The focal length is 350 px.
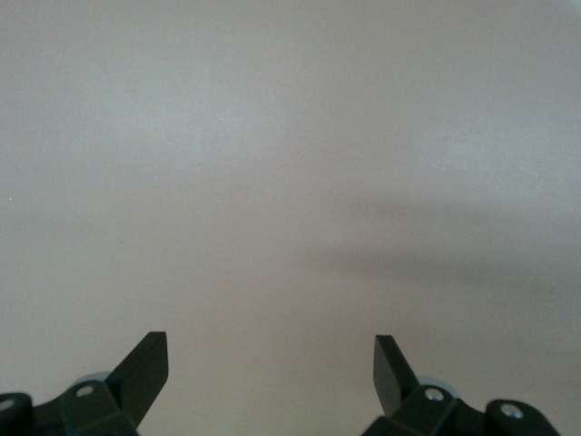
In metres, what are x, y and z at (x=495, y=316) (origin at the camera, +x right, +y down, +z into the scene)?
(0.352, 0.165, 0.610)

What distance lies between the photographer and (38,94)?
56.6 centimetres

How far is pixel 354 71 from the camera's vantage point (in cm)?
55.1

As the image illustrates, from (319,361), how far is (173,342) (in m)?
0.26

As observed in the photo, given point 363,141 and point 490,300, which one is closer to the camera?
point 363,141

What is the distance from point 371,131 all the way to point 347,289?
0.877ft

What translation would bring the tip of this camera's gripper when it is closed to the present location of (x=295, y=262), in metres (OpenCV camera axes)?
(0.014, 0.008, 0.438)

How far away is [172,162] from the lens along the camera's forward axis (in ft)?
1.90

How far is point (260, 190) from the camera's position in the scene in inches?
22.99

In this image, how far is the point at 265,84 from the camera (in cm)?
55.7

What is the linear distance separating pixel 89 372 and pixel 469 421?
2.377 feet

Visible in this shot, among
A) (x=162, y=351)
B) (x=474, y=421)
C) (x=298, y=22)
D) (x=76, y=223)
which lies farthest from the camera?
(x=76, y=223)

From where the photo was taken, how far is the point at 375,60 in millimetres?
548

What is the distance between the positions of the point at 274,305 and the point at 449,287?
0.998 ft

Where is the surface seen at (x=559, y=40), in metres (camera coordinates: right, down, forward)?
(0.409, -0.279, 0.537)

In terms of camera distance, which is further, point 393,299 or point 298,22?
point 393,299

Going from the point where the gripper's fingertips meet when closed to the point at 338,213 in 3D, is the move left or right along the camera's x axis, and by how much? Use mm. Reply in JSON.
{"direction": "right", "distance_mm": 85}

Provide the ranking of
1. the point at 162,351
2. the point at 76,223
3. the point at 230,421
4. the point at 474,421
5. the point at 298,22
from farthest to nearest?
the point at 230,421, the point at 76,223, the point at 298,22, the point at 162,351, the point at 474,421

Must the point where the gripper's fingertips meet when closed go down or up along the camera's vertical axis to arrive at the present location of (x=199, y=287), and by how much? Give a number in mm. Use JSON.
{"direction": "down", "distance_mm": 52}

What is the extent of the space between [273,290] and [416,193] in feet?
0.95

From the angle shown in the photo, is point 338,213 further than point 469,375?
No

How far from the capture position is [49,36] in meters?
0.55

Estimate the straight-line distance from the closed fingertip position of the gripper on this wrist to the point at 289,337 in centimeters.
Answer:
48.2

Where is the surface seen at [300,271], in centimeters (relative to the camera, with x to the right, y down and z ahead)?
(1.3, 8.4, 60.4)

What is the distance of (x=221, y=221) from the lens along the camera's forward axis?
1.946 ft

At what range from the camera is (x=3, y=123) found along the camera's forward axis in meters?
0.57

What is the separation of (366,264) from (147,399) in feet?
1.65
